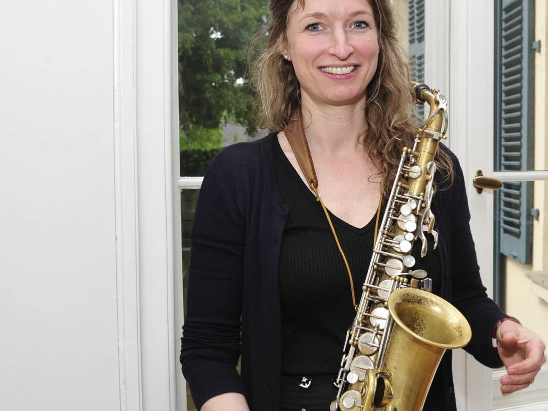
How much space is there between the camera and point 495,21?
182 cm

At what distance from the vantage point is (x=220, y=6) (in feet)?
5.25

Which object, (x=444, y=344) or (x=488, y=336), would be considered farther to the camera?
(x=488, y=336)

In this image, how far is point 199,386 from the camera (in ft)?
3.66

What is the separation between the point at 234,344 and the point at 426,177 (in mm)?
520

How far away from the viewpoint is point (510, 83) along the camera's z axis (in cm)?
186

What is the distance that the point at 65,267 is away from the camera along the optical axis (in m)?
1.33

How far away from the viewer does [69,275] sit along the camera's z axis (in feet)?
4.39

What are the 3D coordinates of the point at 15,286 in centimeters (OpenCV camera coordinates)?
(-57, 18, 131)

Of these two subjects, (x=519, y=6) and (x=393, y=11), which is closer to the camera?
(x=393, y=11)

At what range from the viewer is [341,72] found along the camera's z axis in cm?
118

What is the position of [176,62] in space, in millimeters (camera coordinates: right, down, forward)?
(-258, -379, 1552)

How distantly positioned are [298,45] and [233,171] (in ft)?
0.98

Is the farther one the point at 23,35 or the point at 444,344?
the point at 23,35

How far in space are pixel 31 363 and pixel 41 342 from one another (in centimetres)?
5

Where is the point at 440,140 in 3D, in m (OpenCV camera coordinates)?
(0.38, -0.15, 1.31)

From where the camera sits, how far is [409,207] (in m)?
1.17

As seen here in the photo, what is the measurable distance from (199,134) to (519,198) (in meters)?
1.06

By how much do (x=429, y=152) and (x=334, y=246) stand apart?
30 centimetres

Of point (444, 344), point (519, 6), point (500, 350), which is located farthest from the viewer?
point (519, 6)

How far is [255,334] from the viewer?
1.15m

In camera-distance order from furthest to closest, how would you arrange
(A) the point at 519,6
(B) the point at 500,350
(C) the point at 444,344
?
(A) the point at 519,6
(B) the point at 500,350
(C) the point at 444,344

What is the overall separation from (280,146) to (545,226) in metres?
1.14
